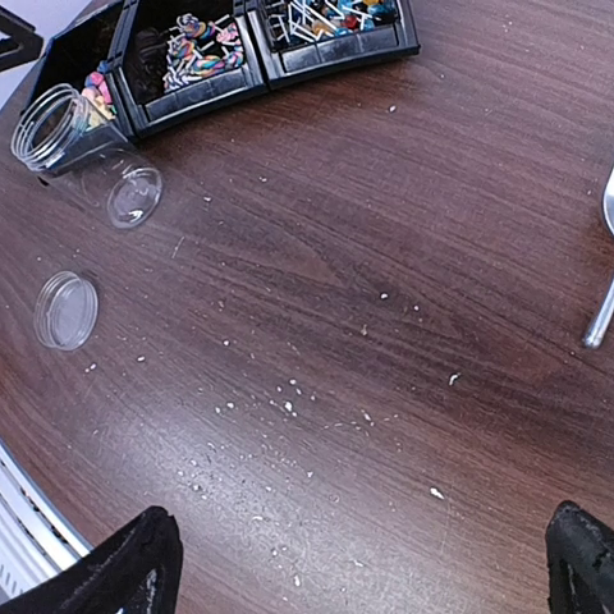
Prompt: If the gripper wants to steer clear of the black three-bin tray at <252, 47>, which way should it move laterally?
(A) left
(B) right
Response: B

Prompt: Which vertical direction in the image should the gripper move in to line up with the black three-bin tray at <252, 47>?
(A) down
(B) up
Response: B

